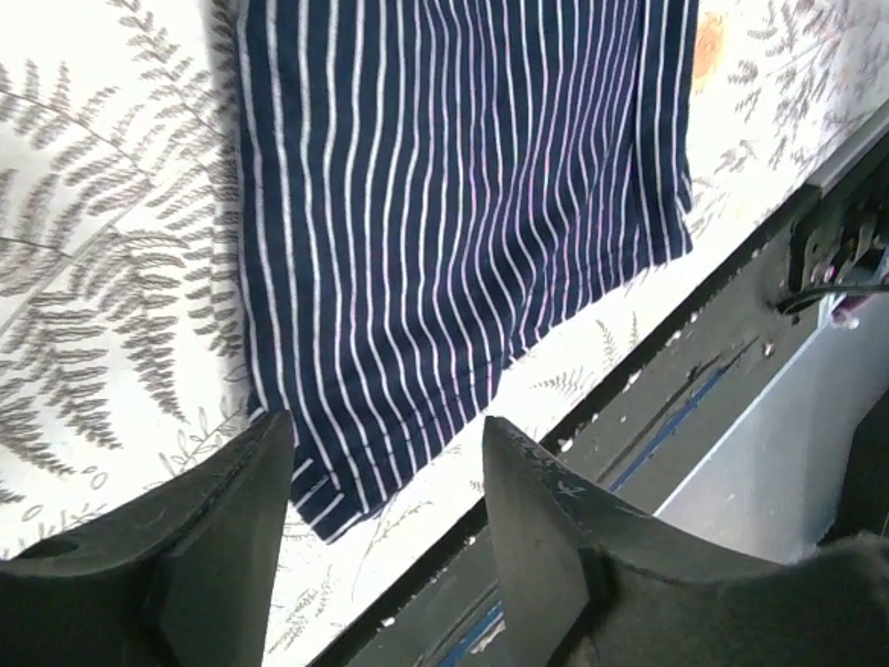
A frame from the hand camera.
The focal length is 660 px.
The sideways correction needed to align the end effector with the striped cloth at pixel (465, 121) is 2 centimeters right.
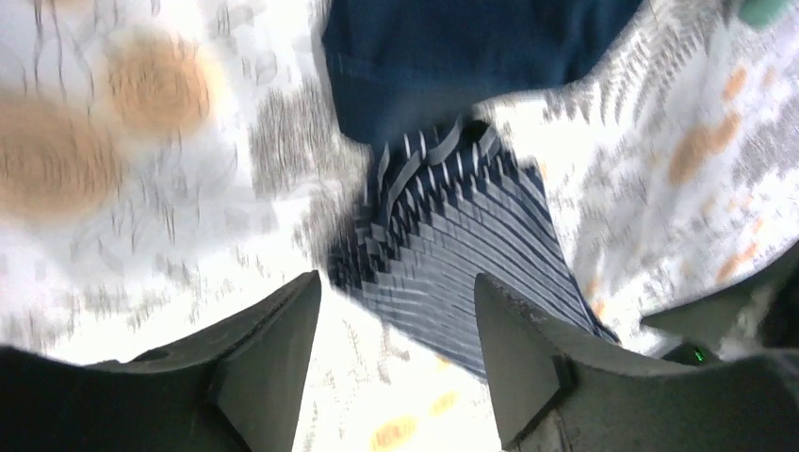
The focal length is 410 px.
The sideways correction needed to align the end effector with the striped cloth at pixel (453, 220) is 3 centimeters right.
